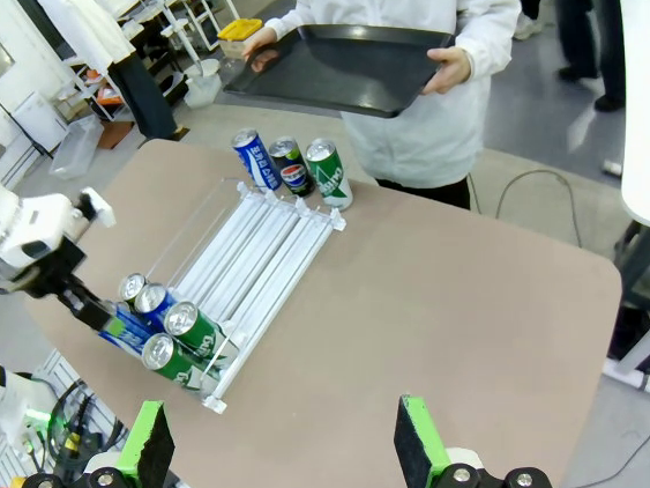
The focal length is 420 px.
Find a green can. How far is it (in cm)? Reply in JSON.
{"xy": [185, 322], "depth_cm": 54.3}
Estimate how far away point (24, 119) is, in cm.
311.2
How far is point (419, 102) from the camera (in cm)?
70.5
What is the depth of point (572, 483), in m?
1.053
